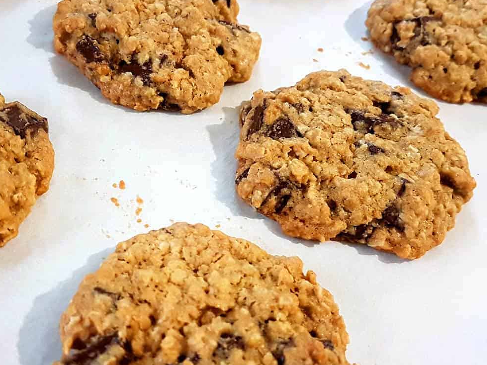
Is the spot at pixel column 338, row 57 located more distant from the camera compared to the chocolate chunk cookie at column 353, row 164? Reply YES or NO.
YES

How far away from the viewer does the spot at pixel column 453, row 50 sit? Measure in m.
0.325 m

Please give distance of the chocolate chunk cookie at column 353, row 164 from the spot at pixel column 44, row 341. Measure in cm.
11.4 cm

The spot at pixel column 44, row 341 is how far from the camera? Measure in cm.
25.4 cm

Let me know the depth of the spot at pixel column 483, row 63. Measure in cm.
32.5 cm

